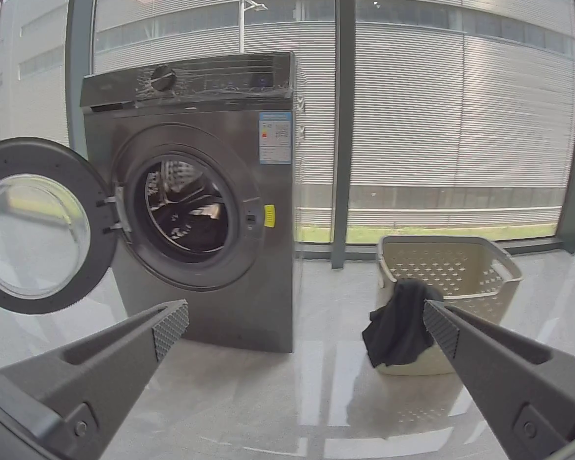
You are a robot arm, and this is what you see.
Where along the depth axis is the surface at (363, 83), counting from the camera? 93.7 cm
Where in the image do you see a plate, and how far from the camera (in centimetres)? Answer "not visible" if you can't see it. not visible
The surface at (381, 216) nearer to the lens than the basket at pixel (465, 264)? Return a boolean. Answer "not visible" if you can't see it. false
Depth to the surface at (334, 330), please. 87.9 cm
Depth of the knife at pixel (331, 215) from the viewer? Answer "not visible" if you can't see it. not visible
